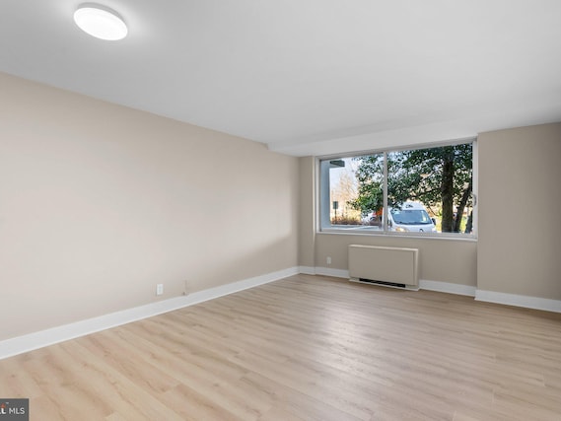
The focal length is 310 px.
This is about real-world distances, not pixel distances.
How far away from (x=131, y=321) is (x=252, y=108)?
2.80 metres

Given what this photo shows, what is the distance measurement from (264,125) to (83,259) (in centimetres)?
272

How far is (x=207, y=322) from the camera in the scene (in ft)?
11.3

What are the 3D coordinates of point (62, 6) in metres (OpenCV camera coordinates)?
(-1.27, -1.19, 1.79)

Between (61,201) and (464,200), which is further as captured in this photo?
(464,200)

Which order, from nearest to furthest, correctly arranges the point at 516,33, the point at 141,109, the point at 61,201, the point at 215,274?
the point at 516,33
the point at 61,201
the point at 141,109
the point at 215,274

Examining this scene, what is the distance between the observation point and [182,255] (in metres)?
4.08

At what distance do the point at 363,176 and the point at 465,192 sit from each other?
1.66 meters

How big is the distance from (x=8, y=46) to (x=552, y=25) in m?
3.74

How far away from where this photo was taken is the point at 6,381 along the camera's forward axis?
2238 millimetres

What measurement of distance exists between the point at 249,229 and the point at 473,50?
145 inches

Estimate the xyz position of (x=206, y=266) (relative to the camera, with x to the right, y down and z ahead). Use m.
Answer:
(-1.05, 0.79, 4.38)

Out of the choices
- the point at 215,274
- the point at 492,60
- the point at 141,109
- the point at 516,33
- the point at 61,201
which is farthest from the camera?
the point at 215,274

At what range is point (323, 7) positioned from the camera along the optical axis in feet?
6.03

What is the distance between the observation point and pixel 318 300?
4.33 m

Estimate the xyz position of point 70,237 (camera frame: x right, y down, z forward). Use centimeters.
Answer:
(-207, 26, 303)

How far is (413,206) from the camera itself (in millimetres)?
5194

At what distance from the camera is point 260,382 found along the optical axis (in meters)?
2.25

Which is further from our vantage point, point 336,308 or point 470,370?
point 336,308

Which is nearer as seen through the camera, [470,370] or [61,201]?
[470,370]

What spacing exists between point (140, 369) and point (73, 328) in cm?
112

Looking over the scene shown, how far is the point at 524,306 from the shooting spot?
3992 mm

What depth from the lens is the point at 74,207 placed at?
307 cm
